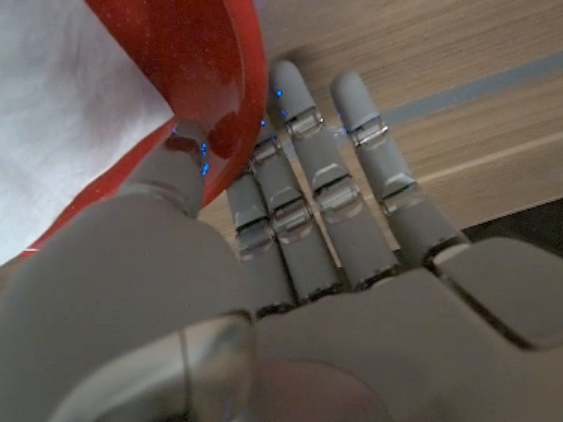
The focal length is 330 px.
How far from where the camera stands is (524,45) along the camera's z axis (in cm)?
20.5

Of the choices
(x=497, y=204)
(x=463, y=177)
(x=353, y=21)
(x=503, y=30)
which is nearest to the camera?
(x=353, y=21)

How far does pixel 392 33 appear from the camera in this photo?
0.175 metres

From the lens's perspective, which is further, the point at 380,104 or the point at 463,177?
the point at 463,177

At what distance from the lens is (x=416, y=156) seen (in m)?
0.276

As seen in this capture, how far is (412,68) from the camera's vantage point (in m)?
0.197

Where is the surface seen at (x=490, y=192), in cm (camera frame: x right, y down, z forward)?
(23.1, -1.8, 37.2)

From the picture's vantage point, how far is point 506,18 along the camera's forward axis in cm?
18.6

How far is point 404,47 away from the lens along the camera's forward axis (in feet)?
0.602

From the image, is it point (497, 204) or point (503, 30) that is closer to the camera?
point (503, 30)

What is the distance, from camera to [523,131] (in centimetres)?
28.7

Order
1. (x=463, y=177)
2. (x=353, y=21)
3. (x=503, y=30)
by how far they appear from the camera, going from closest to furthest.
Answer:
(x=353, y=21)
(x=503, y=30)
(x=463, y=177)

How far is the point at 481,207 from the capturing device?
40.0 cm

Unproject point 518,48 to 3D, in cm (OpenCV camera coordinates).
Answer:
(14.4, -9.0, 20.6)

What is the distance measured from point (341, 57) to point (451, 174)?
0.633 feet

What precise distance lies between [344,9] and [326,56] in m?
0.023

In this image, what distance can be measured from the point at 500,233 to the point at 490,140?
19.5 cm

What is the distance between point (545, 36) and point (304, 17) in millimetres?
157

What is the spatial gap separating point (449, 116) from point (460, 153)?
0.060 m

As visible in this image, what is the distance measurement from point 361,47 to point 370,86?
0.029 metres

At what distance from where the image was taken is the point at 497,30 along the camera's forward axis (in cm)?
19.1

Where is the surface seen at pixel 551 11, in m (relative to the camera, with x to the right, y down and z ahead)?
(0.150, -0.102, 0.189)
